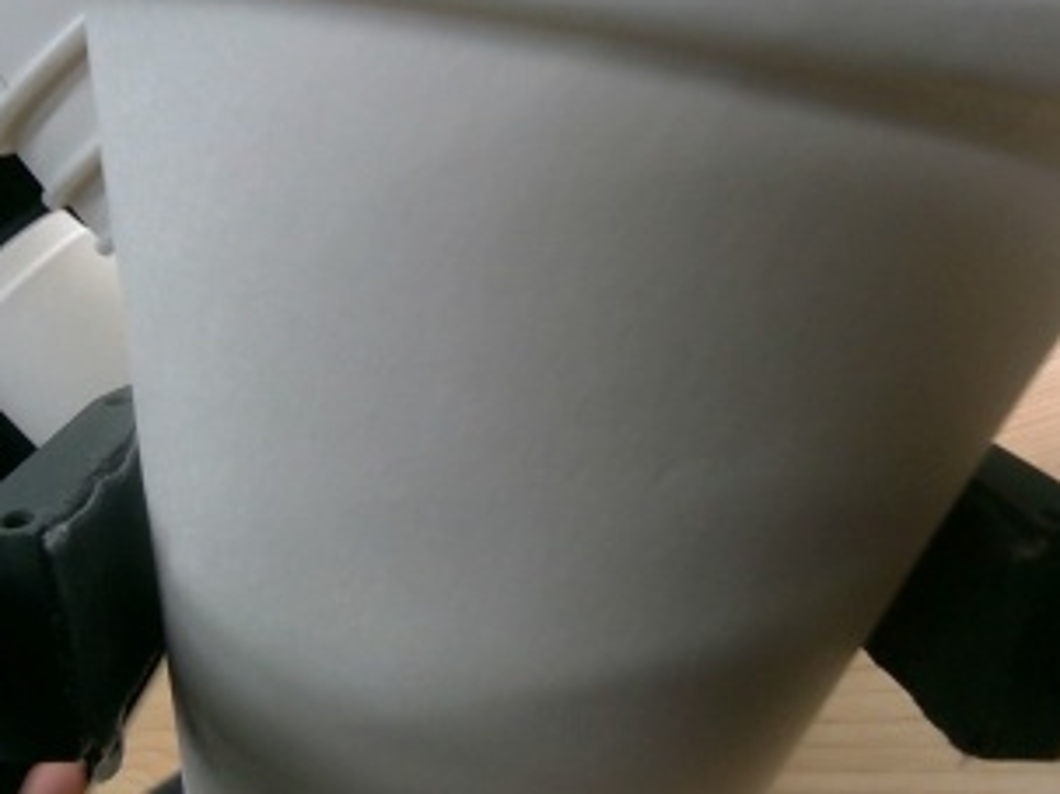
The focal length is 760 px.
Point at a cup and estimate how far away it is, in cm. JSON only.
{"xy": [568, 390], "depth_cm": 5.0}
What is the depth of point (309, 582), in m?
0.061
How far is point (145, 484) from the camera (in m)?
0.072
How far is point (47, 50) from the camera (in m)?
0.146
